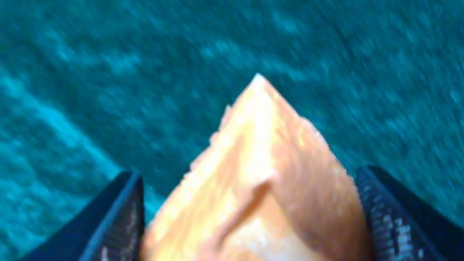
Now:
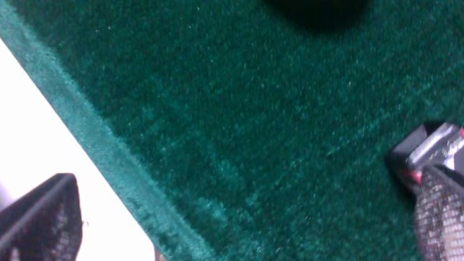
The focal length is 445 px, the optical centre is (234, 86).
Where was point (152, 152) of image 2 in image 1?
out of view
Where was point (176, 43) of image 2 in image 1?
out of view
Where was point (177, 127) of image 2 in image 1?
out of view
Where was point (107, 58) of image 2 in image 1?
out of view
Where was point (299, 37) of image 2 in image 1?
out of view
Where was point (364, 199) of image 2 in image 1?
out of view
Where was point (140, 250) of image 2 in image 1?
out of view
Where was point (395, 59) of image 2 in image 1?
out of view
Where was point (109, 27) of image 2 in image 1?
out of view
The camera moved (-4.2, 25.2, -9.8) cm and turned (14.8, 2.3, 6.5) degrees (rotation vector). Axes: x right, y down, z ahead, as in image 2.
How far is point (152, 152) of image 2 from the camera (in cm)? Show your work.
Same point in image 1: out of view, so can't triangulate
Depth by eye ≈ 30.6 cm
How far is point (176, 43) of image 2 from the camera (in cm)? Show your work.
Same point in image 1: out of view, so can't triangulate
Depth by eye ≈ 31.1 cm
